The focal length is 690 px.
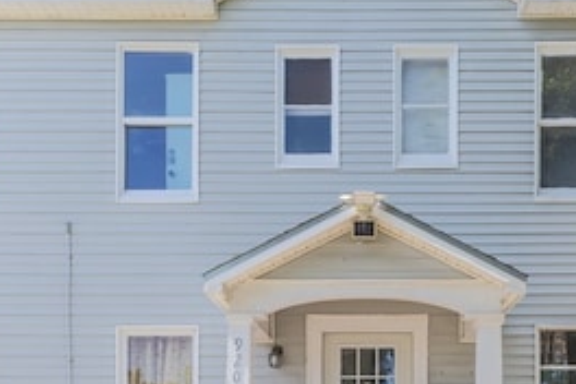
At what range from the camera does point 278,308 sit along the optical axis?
19.3 ft

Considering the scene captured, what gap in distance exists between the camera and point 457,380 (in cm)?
682

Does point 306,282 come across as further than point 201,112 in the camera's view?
No

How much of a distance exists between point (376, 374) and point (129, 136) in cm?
359

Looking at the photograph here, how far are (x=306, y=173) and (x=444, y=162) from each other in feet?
4.67

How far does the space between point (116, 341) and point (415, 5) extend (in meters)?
4.65

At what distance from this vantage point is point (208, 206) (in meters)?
7.19

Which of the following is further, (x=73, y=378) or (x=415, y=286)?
(x=73, y=378)

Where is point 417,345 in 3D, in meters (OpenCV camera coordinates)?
(1.35, 1.60, 6.93)

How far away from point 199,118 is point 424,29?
2514mm

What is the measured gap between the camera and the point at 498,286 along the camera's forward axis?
18.9 feet

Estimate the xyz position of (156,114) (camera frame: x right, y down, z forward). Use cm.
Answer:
(-137, -78, 755)

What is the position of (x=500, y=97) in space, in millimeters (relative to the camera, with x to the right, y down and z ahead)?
(2216, -956, 7259)

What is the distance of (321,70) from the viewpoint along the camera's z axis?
7535 millimetres

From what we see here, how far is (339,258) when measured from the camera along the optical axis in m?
5.86

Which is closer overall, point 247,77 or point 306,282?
point 306,282

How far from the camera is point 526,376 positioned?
22.0 feet

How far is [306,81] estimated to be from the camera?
7.52 m

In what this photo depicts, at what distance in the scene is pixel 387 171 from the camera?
715 centimetres

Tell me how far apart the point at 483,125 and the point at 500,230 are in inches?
43.4

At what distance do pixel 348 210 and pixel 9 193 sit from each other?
3.73 m
